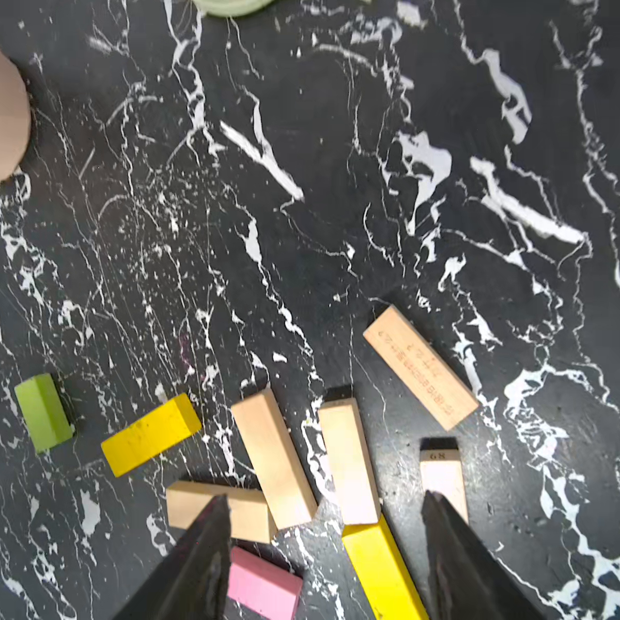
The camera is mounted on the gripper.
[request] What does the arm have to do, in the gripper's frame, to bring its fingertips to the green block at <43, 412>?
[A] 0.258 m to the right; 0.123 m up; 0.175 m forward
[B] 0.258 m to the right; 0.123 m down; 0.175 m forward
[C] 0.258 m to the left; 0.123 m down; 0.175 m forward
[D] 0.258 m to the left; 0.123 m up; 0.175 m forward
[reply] [C] 0.258 m to the left; 0.123 m down; 0.175 m forward
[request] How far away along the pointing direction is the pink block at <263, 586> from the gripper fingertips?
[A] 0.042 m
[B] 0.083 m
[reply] [B] 0.083 m
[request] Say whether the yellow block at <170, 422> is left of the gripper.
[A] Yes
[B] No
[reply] [A] Yes
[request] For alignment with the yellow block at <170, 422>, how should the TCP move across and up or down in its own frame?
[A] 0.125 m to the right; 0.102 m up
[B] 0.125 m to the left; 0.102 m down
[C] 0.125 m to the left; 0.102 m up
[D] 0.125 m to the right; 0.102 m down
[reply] [B] 0.125 m to the left; 0.102 m down
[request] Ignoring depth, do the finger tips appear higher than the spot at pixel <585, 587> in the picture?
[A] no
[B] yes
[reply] [B] yes
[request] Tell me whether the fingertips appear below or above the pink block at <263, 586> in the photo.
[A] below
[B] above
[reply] [B] above
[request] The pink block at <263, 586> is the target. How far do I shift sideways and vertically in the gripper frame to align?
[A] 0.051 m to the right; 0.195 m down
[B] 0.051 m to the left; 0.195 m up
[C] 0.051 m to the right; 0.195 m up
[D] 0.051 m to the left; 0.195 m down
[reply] [D] 0.051 m to the left; 0.195 m down
